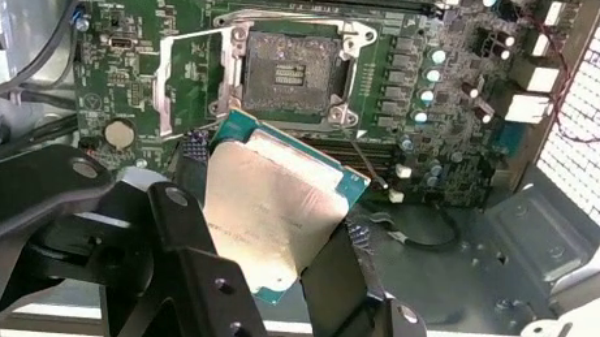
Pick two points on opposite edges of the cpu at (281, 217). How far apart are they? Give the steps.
Physical span ≈ 4.1 cm
Edges: (207, 171), (323, 244)
Span in pixels = √((323 - 207)² + (244 - 171)²) = 137 px
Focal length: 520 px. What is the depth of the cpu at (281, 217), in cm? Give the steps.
Depth = focal length × physical span / span in pixels = 520 × 4.1 / 137 = 15.6 cm
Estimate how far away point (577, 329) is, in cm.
26.4
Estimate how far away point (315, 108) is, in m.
0.350
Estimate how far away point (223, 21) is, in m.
0.322
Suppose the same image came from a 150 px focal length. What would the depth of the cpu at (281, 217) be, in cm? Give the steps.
Depth = focal length × physical span / span in pixels = 150 × 4.1 / 137 = 4.5 cm
